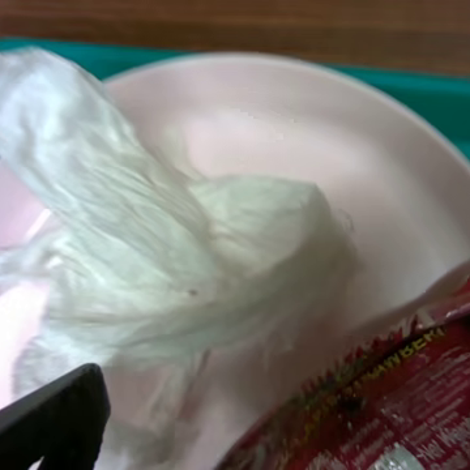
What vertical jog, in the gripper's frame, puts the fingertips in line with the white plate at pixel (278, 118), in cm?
5 centimeters up
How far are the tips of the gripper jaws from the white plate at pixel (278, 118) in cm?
8 centimeters
